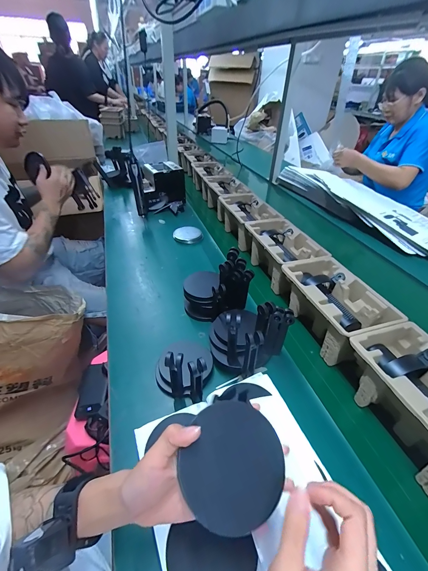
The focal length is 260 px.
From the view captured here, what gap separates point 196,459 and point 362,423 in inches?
14.15

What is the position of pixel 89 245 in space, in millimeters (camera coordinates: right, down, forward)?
(-557, -180, 1171)

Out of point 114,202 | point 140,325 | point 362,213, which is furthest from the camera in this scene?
point 114,202

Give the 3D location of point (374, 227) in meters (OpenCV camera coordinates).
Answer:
(0.601, -0.217, 0.981)

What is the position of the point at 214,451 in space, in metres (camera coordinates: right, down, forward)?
(0.001, 0.151, 0.239)

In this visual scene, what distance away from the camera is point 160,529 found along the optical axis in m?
0.284

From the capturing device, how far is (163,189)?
1.044m

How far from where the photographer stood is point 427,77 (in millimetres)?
1144

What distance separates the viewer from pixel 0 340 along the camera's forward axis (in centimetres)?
66.7

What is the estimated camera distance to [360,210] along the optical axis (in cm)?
100.7

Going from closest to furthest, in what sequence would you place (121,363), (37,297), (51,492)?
(51,492)
(121,363)
(37,297)

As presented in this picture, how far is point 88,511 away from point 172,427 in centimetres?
13.2

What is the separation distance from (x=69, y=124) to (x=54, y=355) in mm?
1236

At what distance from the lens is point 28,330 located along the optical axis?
0.679 meters

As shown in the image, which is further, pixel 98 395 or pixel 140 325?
pixel 98 395

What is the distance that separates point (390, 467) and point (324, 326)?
9.65 inches

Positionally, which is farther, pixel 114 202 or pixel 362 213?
pixel 114 202

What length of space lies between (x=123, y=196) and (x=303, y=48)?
989 millimetres

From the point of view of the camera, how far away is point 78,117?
1408 millimetres

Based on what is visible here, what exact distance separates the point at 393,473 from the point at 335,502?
281mm

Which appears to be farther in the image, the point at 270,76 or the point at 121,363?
the point at 270,76

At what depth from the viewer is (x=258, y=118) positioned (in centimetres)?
226.1

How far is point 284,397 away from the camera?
19.47 inches
